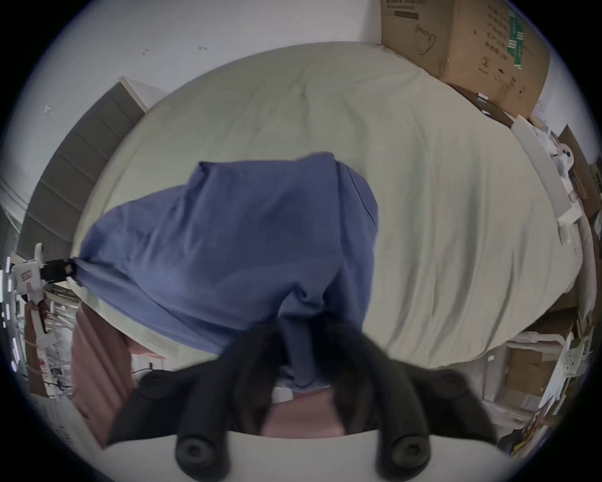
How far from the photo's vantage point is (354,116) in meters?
0.204

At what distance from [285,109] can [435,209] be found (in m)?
0.254

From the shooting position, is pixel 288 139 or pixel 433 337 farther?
pixel 288 139

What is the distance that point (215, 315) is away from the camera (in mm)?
126

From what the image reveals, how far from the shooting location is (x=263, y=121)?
0.229 metres

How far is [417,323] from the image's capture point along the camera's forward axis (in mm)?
114

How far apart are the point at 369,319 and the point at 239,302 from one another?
101mm

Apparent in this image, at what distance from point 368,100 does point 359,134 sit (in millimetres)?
107

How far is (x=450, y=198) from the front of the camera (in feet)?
0.466

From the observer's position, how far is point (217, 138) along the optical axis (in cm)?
23.7

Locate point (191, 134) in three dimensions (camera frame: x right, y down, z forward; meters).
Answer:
(-0.218, -0.211, 0.268)

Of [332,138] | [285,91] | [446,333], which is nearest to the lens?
[446,333]

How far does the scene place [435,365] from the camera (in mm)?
101

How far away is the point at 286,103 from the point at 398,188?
232mm

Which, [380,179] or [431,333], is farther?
[380,179]

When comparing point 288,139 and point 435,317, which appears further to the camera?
point 288,139

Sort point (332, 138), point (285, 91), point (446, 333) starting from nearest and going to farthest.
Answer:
point (446, 333), point (332, 138), point (285, 91)

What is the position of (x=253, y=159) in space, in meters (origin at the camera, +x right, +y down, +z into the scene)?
(-0.058, -0.100, 0.198)

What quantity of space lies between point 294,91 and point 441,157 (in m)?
0.272

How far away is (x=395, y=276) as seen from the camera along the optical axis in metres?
0.130

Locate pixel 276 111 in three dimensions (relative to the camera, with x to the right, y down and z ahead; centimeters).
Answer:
(-3.9, -20.7, 23.4)

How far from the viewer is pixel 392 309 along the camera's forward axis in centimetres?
12.2
